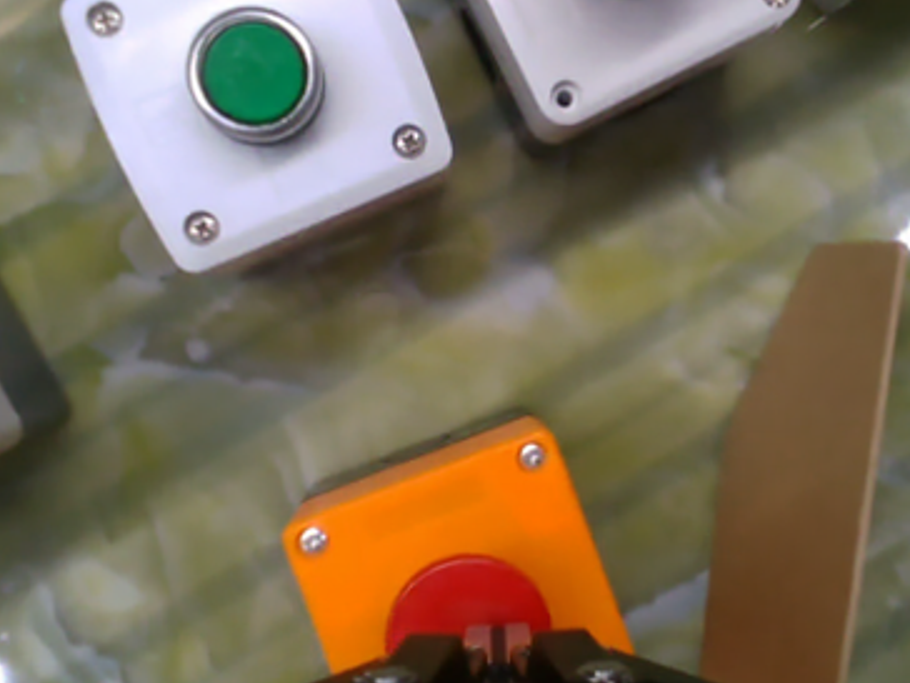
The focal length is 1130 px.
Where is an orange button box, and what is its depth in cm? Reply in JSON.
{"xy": [383, 554], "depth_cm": 27.9}
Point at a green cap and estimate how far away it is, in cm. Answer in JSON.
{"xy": [256, 83], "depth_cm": 25.0}
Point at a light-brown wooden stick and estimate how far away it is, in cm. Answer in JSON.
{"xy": [806, 471], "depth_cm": 29.0}
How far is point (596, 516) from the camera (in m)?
0.347
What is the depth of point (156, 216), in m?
0.261
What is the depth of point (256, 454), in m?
0.338
